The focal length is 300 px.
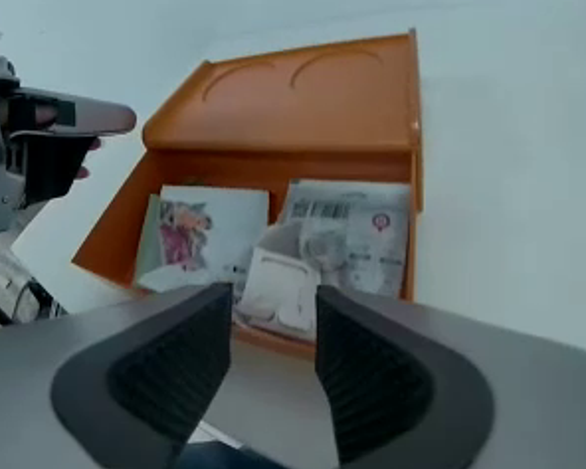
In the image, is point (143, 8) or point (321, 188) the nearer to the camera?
point (321, 188)

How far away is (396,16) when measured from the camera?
40.4 cm

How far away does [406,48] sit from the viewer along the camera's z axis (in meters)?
0.206

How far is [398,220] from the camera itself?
198mm

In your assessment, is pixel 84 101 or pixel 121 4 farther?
pixel 121 4

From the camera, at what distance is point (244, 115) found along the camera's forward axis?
22.7 centimetres

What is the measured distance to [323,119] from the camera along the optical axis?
19.4cm

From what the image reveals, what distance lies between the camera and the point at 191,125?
0.244 m

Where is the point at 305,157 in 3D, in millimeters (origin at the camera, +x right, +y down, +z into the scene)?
(10, -56, 212)

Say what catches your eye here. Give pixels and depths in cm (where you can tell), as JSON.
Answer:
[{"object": "small white packet", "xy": [280, 289]}, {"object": "pale printed packet", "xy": [349, 230], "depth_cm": 20.8}, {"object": "orange box", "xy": [111, 230], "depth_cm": 23.6}, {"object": "picture packet", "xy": [179, 234], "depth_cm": 22.0}]

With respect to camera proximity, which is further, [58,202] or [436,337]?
[58,202]

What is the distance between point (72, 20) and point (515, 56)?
1222 mm

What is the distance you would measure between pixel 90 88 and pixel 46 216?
3.147ft

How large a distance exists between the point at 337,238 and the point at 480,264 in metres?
0.098

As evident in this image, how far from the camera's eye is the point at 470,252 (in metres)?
0.195

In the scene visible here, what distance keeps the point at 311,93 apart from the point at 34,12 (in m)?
1.326

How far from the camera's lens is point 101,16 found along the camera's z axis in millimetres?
633

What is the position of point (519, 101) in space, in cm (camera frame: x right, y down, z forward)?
(23.1, -11.6, 23.8)
